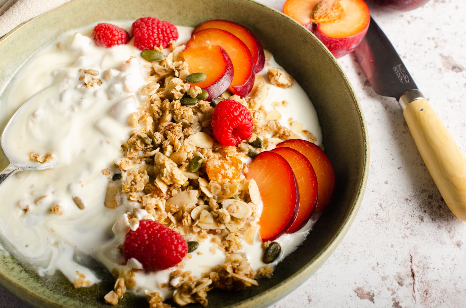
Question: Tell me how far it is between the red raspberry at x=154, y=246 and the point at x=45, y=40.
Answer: Somewhere around 12.8 cm.

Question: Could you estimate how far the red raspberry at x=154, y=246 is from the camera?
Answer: Around 20.5 cm.

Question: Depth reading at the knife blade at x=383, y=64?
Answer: 28.9 cm from the camera.

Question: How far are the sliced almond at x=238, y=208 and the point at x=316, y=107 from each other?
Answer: 7.8 cm or so.

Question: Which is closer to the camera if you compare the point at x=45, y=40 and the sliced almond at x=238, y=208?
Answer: The sliced almond at x=238, y=208, it seems.

